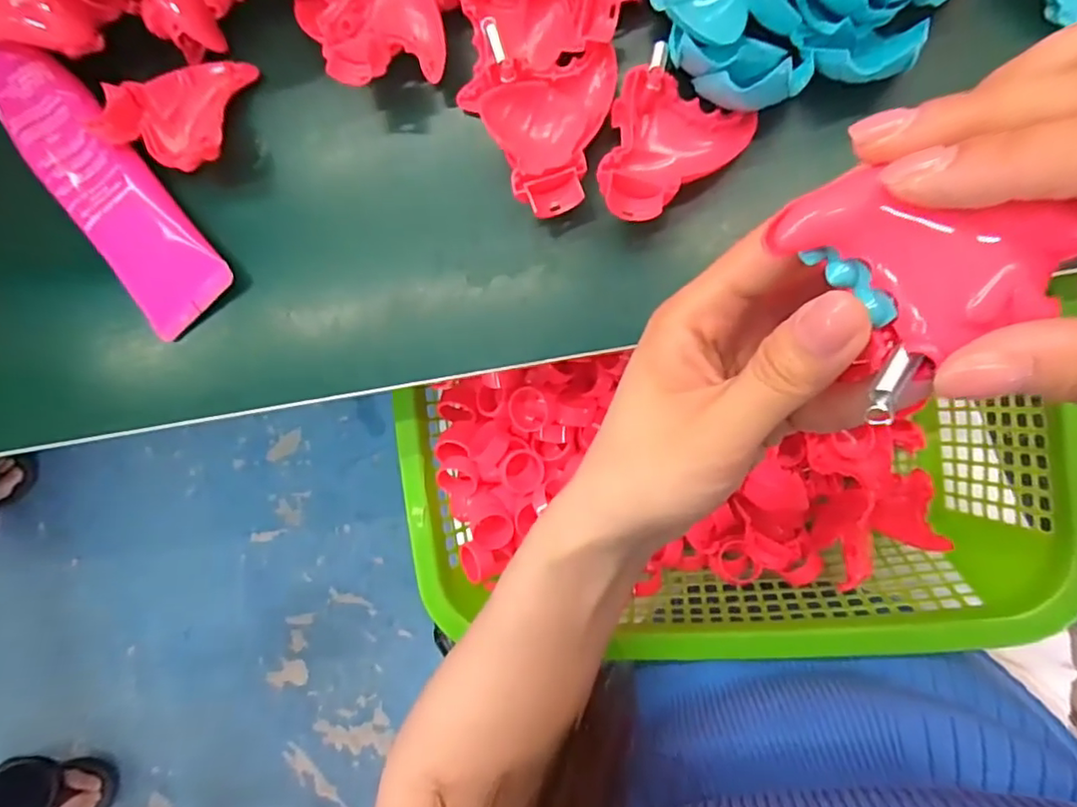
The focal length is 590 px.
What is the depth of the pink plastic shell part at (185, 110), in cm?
28.2
